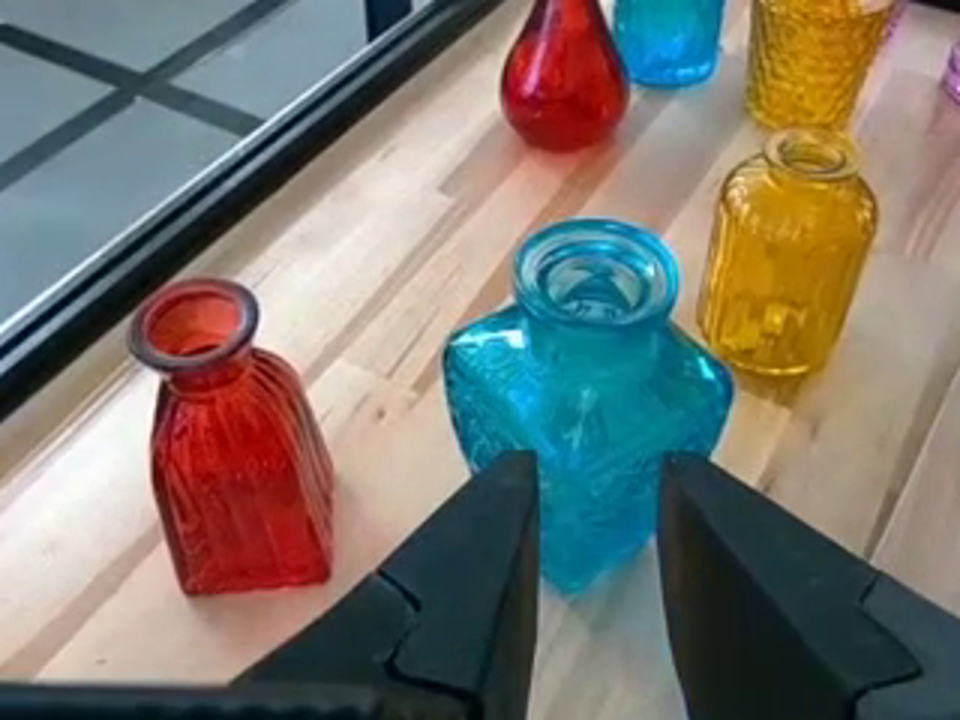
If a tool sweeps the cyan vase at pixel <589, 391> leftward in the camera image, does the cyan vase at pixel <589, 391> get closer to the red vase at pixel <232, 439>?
Yes

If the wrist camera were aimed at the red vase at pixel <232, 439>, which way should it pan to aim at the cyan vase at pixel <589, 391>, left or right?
Right

